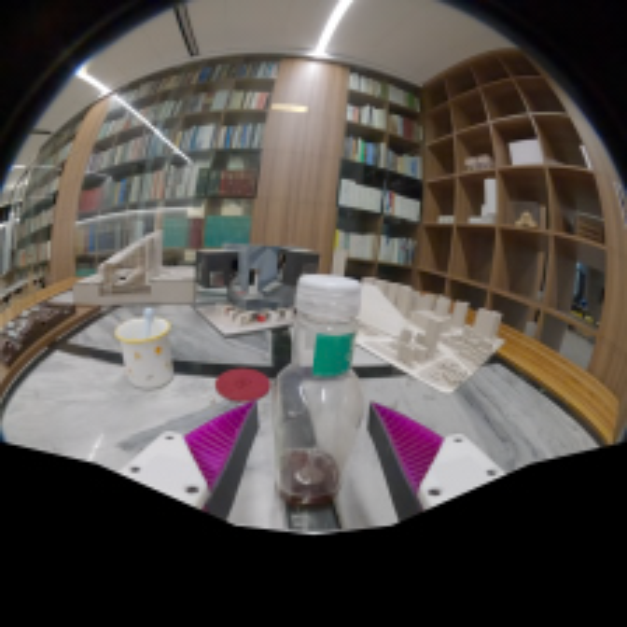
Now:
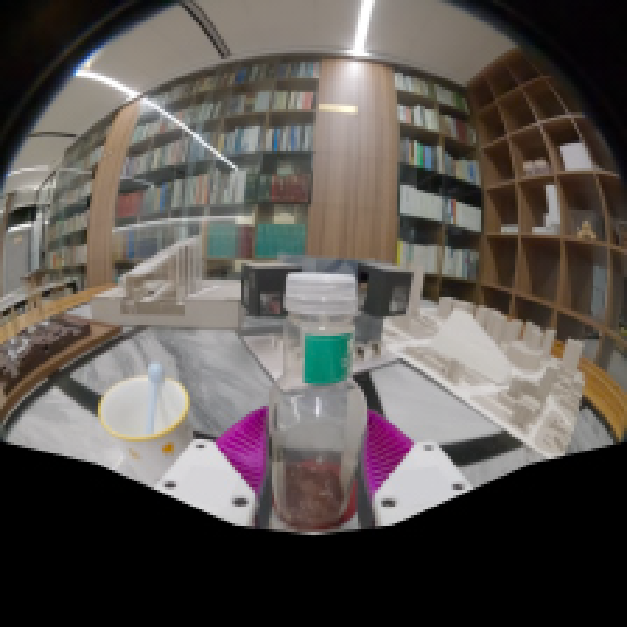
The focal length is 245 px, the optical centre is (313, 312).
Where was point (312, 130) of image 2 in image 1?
[262, 128]
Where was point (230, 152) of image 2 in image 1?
[186, 149]
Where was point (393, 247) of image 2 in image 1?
[331, 236]
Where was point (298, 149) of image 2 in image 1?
[247, 146]
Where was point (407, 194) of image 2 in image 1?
[346, 188]
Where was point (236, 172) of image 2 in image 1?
[190, 167]
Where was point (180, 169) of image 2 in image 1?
[140, 164]
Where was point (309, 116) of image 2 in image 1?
[261, 115]
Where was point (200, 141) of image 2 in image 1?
[161, 138]
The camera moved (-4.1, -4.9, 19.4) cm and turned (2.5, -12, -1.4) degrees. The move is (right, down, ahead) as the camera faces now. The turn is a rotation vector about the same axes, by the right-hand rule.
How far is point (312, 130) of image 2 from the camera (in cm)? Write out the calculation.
In image 1: (262, 128)
Lens distortion: too large to triangulate
Depth by eye ≈ 172.1 cm
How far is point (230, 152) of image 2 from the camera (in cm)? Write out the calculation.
In image 1: (186, 149)
Lens distortion: too large to triangulate
Depth by eye ≈ 179.0 cm
